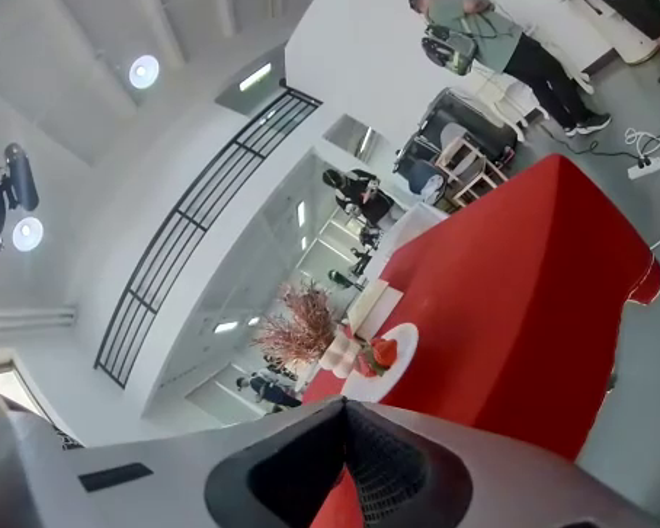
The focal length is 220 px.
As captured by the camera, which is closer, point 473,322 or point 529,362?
point 529,362

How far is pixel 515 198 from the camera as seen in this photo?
0.283 m

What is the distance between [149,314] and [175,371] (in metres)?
1.488

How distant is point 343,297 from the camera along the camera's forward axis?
2.523 meters

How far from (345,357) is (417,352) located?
21.1cm

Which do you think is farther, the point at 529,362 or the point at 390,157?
the point at 390,157

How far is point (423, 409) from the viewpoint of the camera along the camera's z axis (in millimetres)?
196

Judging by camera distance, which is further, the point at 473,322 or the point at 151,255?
the point at 151,255

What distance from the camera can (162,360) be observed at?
2593 mm

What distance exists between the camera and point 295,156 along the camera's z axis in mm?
3395

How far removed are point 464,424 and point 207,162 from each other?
14.229 feet

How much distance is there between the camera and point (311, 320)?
450mm

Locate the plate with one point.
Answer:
(404, 354)

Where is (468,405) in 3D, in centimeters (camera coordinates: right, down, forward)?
(12.5, 12.5, 14.9)

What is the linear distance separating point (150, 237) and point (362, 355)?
4.064 metres

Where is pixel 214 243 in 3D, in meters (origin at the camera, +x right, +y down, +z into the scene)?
(-1.654, -0.320, 3.006)

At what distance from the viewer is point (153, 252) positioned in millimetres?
3015

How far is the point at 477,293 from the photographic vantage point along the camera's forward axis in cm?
24.6
